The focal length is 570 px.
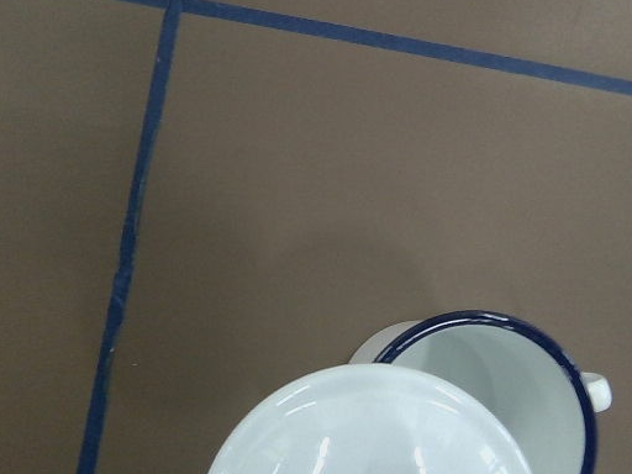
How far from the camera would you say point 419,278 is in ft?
1.129

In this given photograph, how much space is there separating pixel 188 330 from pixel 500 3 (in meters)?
0.281

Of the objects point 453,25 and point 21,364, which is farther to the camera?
point 453,25

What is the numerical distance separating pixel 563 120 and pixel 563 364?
0.589 ft

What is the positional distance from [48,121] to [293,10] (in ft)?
0.519

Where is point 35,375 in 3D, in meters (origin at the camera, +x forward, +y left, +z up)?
(0.322, 0.156, -0.077)

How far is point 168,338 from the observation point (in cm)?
32.9

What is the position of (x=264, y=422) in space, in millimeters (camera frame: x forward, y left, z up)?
(174, 16, -57)

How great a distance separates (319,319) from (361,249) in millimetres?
48

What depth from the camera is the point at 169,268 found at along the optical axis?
1.097ft

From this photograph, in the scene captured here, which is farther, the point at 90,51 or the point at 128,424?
the point at 90,51

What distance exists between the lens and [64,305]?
328mm

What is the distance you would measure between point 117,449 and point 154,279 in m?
0.097

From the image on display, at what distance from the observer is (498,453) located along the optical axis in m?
0.174

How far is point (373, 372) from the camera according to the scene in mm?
176

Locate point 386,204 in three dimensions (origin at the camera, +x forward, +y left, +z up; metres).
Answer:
(0.348, -0.043, 0.020)

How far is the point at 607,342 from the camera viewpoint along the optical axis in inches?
13.67

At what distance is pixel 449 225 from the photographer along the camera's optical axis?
34.9 centimetres

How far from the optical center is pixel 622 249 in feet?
1.165

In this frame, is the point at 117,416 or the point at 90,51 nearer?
the point at 117,416

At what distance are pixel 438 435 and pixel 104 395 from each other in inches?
8.61
